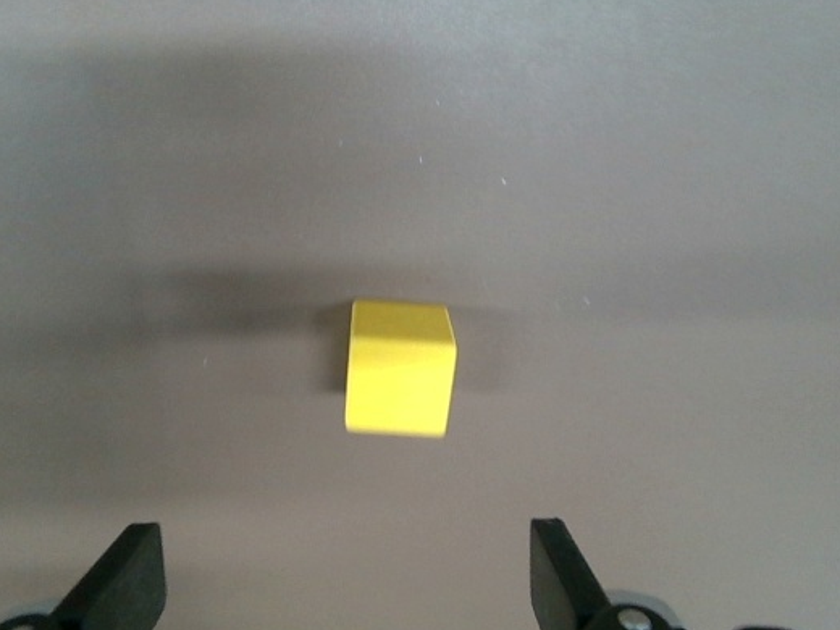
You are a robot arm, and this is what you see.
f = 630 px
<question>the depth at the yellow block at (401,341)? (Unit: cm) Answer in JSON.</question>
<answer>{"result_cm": 29.6}</answer>
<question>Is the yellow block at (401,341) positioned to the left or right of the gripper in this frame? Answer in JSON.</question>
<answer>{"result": "right"}</answer>
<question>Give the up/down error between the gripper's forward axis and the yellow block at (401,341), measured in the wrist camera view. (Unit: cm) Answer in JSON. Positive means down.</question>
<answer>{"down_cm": -2.7}</answer>
